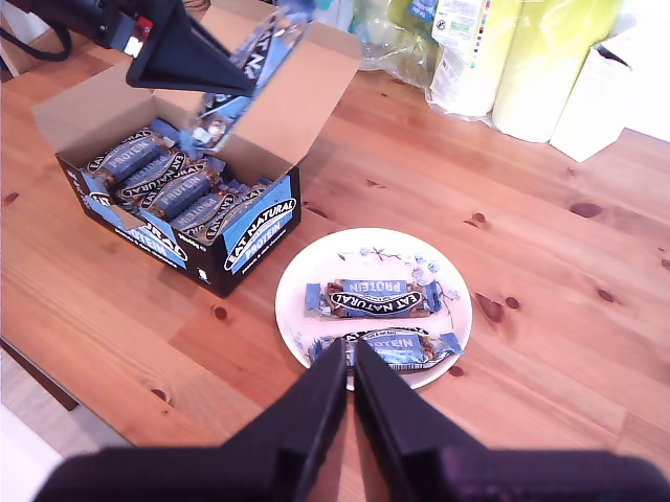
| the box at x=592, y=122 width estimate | 3 inches. |
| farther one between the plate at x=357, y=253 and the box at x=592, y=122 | The box. |
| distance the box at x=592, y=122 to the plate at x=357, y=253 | 15 inches. |
